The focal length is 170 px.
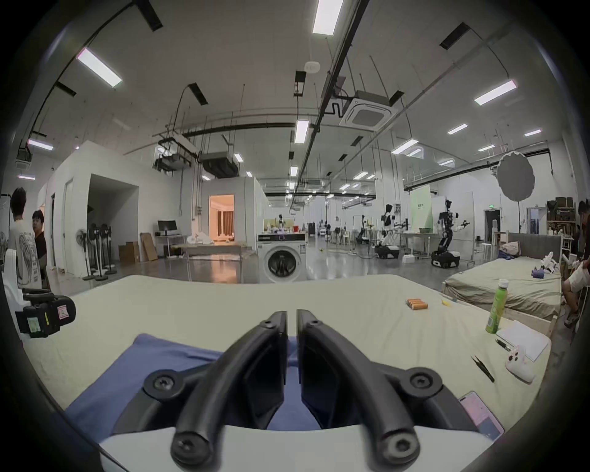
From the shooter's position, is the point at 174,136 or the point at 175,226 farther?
the point at 175,226

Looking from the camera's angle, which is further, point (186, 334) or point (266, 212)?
point (266, 212)

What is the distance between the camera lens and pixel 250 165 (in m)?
8.902

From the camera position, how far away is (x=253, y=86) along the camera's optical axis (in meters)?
3.979

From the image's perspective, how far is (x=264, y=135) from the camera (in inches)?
279.41

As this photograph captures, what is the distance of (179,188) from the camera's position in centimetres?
583.3

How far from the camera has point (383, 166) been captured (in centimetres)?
643.9

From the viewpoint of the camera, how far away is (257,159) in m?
8.796

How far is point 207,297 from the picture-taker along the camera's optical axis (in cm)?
77.8

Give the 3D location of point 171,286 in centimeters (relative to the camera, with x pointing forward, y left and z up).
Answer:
(87.0, 75.8, -30.9)

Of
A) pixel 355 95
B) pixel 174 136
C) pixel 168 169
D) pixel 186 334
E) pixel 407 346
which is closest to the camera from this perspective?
pixel 407 346

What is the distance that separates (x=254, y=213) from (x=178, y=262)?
353.9 centimetres

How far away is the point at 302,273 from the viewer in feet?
7.077

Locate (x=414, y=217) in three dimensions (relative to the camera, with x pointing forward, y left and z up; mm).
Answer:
(4809, -3850, 626)

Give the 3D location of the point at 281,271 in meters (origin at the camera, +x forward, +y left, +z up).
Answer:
(2.293, 0.191, -0.468)

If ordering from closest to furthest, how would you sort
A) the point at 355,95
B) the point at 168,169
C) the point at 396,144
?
the point at 355,95 → the point at 168,169 → the point at 396,144

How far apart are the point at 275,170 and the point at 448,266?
8.783m

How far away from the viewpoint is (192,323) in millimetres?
520

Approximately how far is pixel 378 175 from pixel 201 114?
7583 millimetres

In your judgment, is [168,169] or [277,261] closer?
[277,261]

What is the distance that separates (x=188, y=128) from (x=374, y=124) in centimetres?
666.0

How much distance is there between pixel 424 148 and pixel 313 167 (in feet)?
20.487

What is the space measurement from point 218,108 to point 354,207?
7395 millimetres
